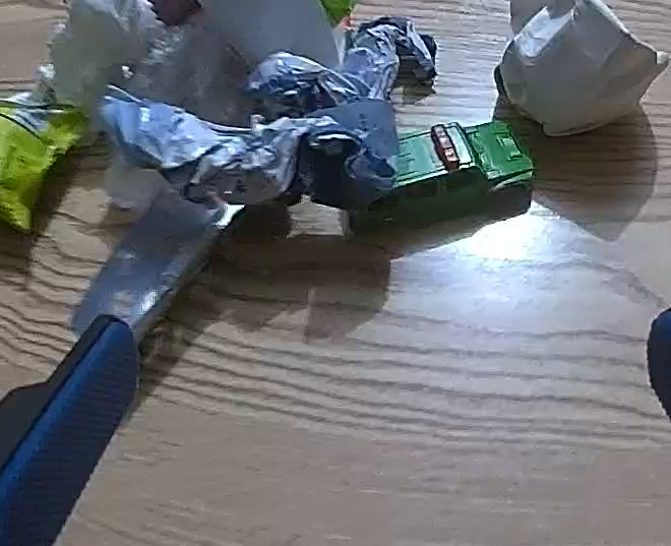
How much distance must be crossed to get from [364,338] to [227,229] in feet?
0.241

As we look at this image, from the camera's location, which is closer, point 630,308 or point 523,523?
point 523,523

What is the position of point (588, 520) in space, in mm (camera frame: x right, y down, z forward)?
(80, 86, 184)

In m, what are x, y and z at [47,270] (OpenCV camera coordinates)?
(-0.132, 0.004, 0.265)

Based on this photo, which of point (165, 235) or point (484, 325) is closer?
point (484, 325)

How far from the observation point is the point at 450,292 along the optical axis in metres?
0.234

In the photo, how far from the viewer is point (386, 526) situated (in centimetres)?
19.6

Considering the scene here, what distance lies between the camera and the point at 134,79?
266mm

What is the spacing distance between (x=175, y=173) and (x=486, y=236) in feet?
0.403

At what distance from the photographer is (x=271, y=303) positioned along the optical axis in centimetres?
24.3

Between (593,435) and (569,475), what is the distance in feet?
0.054

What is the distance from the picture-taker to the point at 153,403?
229 mm

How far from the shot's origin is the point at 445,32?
307 millimetres

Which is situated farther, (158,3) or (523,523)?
(158,3)

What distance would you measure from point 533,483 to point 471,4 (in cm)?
25.2

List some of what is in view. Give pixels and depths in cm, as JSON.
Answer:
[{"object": "flat silver strip", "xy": [158, 263], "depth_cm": 24.4}, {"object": "green toy car", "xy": [452, 172], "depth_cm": 23.3}, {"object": "crumpled white paper ball", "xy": [580, 62], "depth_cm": 21.7}]

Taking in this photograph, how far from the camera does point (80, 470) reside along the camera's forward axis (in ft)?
0.304

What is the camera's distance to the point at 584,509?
186mm
